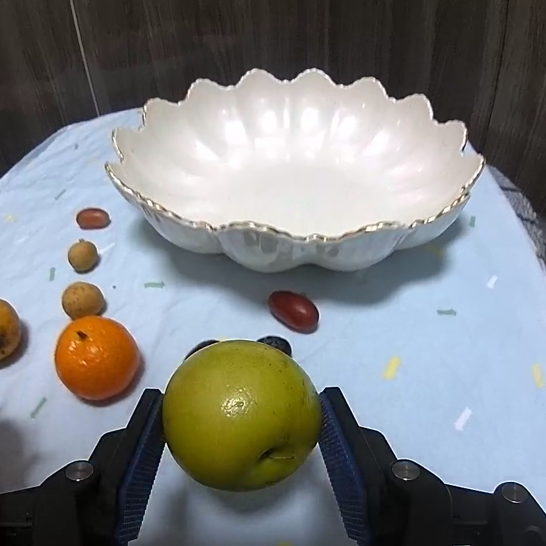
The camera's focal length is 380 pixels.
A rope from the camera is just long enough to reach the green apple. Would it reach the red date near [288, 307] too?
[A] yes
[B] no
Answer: B
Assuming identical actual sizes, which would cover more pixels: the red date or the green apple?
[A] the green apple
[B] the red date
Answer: A
